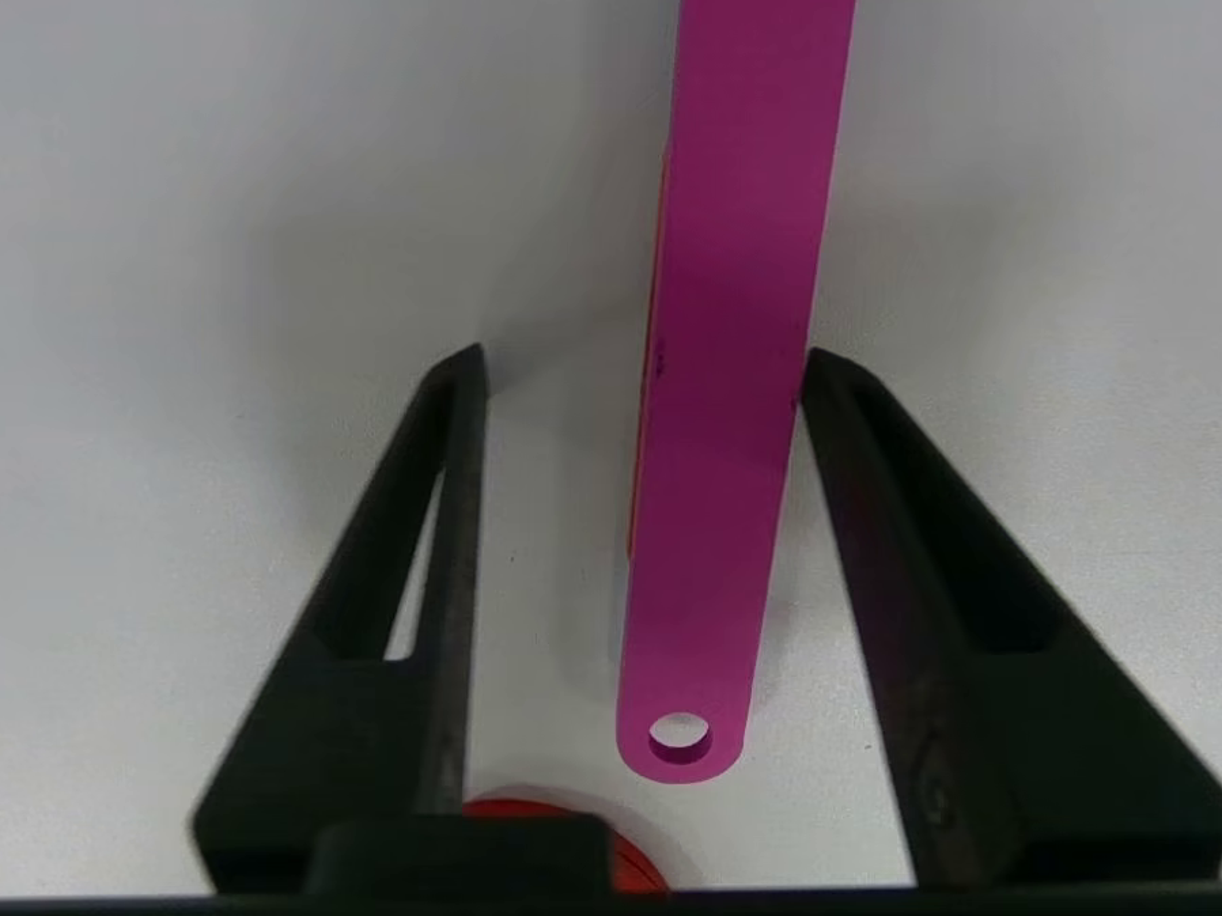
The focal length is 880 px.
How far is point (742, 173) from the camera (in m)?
0.102
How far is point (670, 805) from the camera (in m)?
0.151
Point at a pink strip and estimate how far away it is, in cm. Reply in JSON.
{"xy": [764, 23], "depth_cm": 9.6}
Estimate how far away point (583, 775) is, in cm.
14.9
